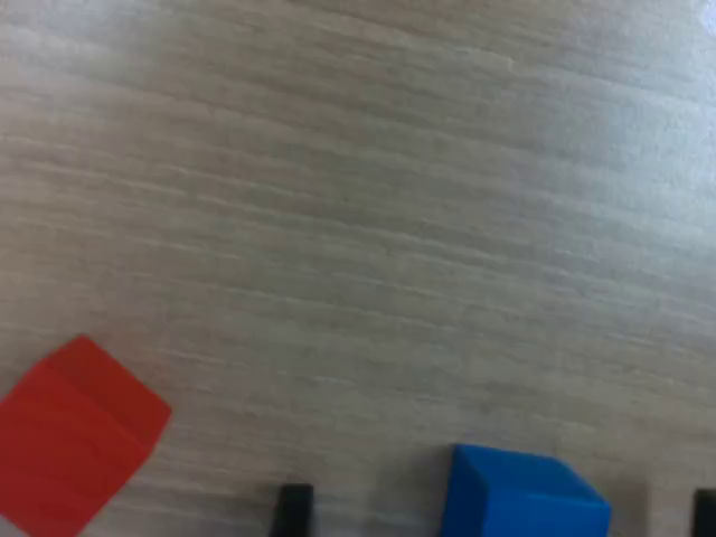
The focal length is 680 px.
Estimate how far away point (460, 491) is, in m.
0.15
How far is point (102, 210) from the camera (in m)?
0.14
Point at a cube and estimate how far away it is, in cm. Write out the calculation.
Position in the image: (503, 492)
Edge pixels: (449, 490), (594, 490)
Size in the image = 594 - 449 = 145 px
Real size: about 3.0 cm
Distance from the camera = focal length * real size / size in the image = 680 * 3.0 / 145 = 14.1 cm
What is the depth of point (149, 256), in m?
0.14
